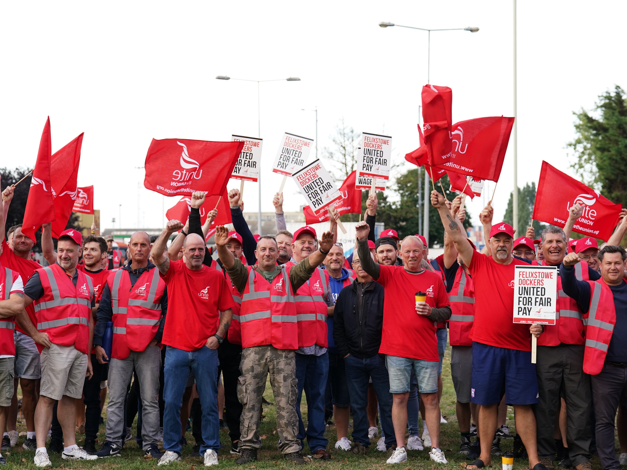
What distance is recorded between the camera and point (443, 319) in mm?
8111

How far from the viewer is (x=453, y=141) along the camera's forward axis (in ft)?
31.0

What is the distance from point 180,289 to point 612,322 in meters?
4.65

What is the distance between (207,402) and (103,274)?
2.20 metres

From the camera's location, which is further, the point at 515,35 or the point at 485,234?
the point at 515,35

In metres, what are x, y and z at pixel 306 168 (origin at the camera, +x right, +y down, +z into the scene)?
(-0.11, -1.11, 11.78)

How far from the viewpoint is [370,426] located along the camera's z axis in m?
9.40

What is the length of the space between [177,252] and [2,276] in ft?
6.21

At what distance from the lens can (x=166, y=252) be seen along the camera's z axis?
7.92 m

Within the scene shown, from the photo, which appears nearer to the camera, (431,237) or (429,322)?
(429,322)

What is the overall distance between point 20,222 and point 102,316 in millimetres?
40114

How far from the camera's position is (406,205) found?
47.3 meters

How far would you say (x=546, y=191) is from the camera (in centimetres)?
1037

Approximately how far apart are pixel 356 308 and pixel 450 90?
300cm

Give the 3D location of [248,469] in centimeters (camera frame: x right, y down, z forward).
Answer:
(-69, 249, 749)

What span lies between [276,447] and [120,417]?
1.96m

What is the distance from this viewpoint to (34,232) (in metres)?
8.86

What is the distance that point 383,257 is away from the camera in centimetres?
859

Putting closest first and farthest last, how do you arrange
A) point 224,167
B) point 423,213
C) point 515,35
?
point 224,167 → point 515,35 → point 423,213

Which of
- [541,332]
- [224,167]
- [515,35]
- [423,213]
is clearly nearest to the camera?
[541,332]

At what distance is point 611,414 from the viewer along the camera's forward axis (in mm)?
7656

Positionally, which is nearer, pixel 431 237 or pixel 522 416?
pixel 522 416

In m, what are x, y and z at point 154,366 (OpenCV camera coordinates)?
(-1.81, 1.50, 8.03)
